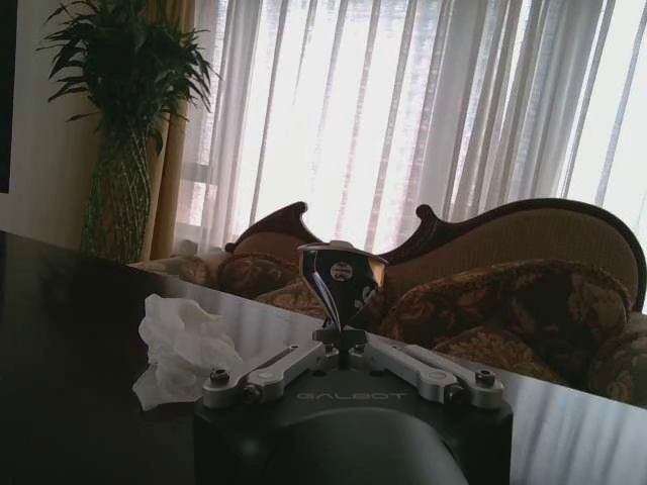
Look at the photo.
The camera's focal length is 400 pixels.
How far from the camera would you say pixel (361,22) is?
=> Around 2.24 m.
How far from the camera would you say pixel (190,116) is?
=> Around 2.66 m.
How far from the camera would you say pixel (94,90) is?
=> Around 1.88 m.
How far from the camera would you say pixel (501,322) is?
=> Around 1.28 m.
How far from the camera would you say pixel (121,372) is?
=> Around 0.30 m.
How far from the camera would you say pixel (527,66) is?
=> Around 2.00 m.
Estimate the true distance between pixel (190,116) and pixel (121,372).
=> Around 2.65 m.
